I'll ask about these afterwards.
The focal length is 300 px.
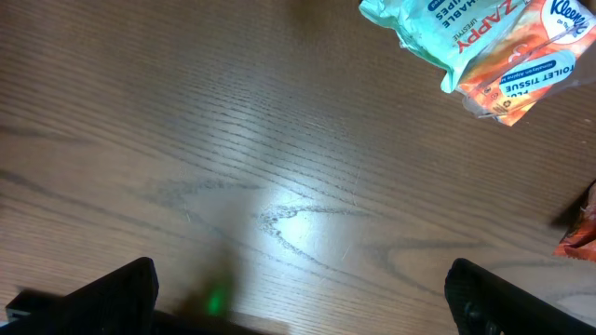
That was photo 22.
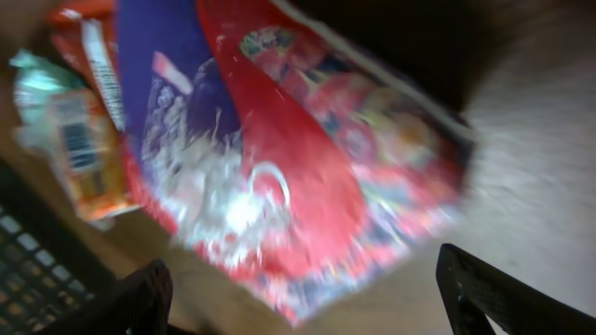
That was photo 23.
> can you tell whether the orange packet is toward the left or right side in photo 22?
right
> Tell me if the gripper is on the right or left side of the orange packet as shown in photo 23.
right
